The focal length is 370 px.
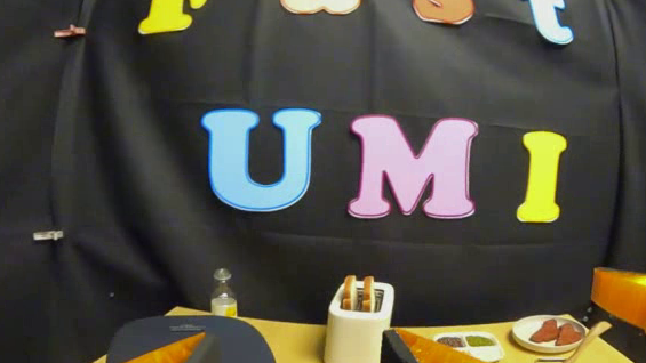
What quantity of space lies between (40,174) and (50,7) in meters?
0.646

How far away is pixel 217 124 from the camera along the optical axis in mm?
996

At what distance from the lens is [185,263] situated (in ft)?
3.174

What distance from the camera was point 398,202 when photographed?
979mm

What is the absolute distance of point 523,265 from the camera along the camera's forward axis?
92.6 cm

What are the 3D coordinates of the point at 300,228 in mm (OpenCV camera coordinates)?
(-61, 147, 986)

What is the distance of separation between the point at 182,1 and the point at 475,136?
1.028 m

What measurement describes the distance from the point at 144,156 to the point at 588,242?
1.347 metres

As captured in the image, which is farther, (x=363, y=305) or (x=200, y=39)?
(x=200, y=39)

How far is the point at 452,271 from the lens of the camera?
3.154 feet

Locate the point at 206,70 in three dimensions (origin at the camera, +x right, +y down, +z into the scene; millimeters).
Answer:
(-342, -375, 997)

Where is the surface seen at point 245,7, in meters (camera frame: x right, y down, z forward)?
(-0.236, -0.618, 1.004)

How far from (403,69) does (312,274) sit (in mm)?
703

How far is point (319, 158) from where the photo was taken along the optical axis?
3.252 ft

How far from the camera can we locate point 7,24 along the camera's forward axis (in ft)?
2.216

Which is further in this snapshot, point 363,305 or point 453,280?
point 453,280

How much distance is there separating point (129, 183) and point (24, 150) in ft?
1.183

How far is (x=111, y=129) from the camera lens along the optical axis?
3.165ft

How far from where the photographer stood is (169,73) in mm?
993

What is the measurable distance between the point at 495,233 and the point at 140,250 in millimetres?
1047

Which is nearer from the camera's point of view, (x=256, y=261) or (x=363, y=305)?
(x=363, y=305)
